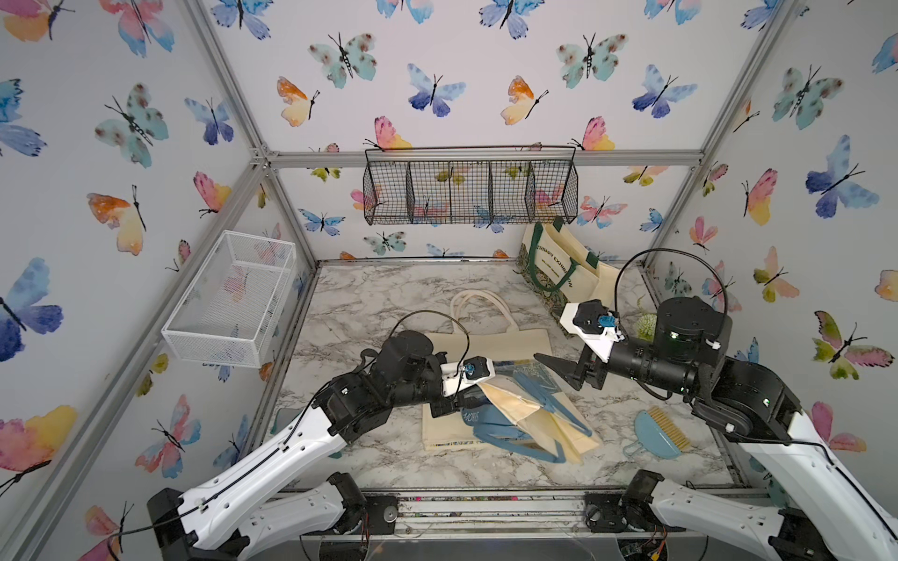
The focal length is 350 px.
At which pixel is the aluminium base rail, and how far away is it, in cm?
(612, 514), 75.0 cm
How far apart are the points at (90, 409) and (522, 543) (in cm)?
77.3
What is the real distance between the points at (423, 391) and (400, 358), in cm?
10.3
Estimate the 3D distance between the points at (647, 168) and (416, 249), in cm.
76.4
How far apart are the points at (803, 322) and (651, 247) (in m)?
0.585
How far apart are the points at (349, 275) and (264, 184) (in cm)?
36.9
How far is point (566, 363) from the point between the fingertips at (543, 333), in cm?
8.0
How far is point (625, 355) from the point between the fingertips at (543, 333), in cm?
12.6
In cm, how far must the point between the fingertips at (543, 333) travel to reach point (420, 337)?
19.2
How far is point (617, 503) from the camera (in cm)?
76.2
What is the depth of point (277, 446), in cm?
44.0
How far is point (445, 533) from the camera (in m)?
0.739
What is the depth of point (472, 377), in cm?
53.9
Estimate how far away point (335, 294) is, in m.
1.161
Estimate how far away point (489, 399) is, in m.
0.586
